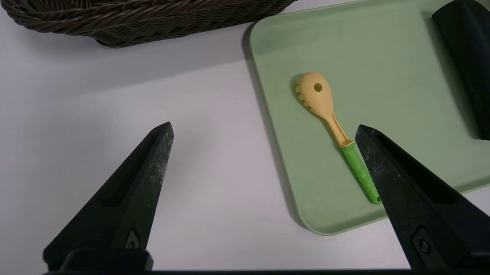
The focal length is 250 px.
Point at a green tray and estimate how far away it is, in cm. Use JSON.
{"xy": [366, 42], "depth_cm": 32.3}
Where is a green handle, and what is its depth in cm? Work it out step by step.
Location: (354, 160)
Endpoints: (348, 146), (375, 203)
Size in pixels = √((375 - 348)² + (203 - 146)²) = 63 px
Physical size ≈ 7.3 cm
Depth = focal length × physical size / size in pixels = 250 × 7.3 / 63 = 29.0 cm
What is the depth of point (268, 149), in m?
0.289
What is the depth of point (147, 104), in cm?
28.7
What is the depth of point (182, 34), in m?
0.298
